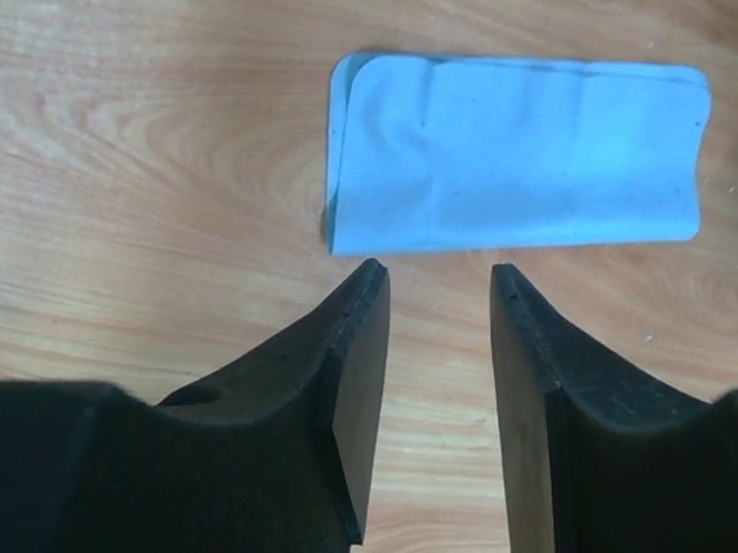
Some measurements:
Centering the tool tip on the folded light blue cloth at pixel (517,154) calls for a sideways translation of 2.5 centimeters right.
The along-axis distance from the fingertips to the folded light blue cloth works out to 7.4 centimeters.
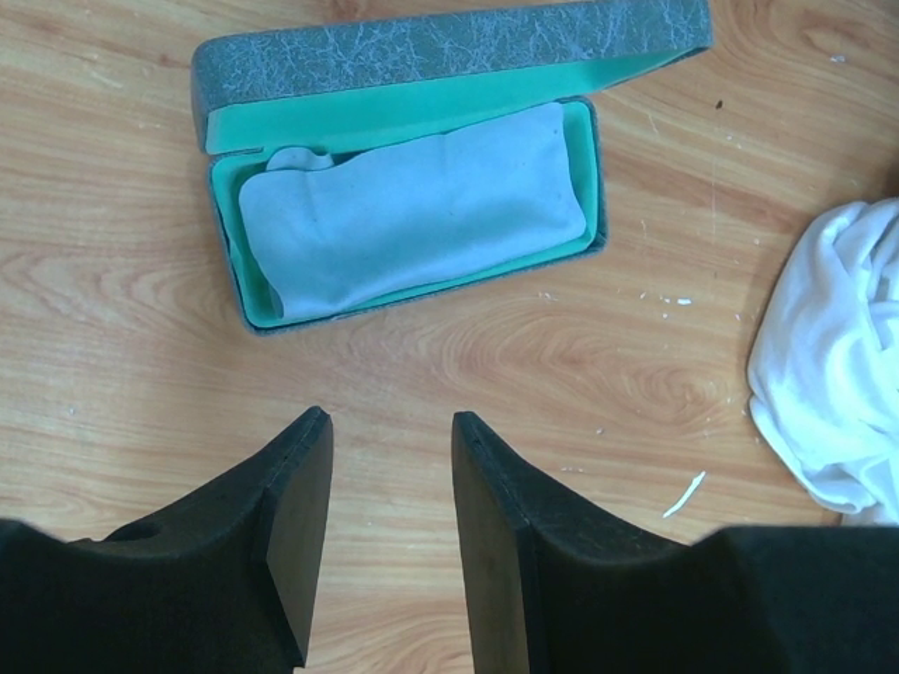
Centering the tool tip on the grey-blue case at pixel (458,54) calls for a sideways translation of 1.7 centimeters right.
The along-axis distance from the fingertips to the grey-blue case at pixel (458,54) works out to 8.1 centimeters.
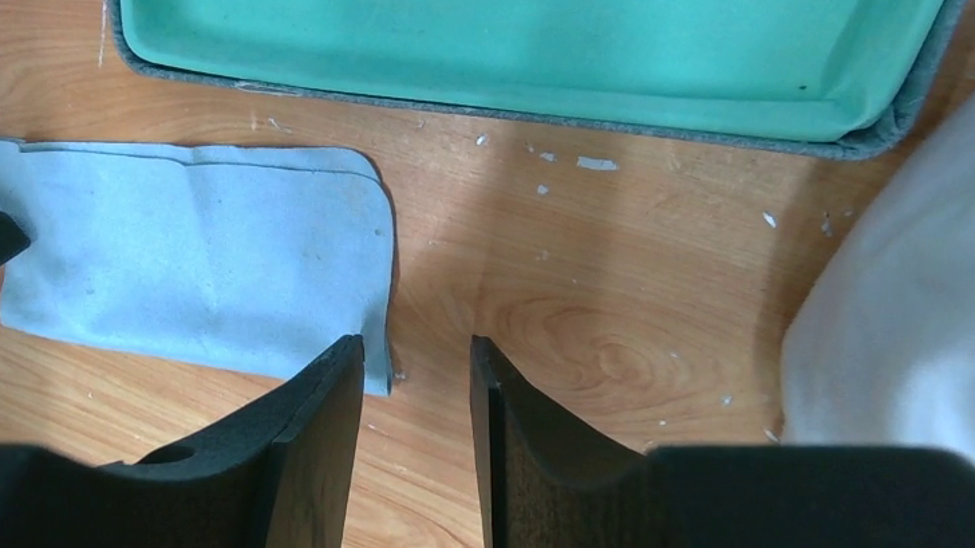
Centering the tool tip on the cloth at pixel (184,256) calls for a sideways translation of 6.9 centimeters left.
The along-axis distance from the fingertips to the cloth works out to 3.2 centimeters.
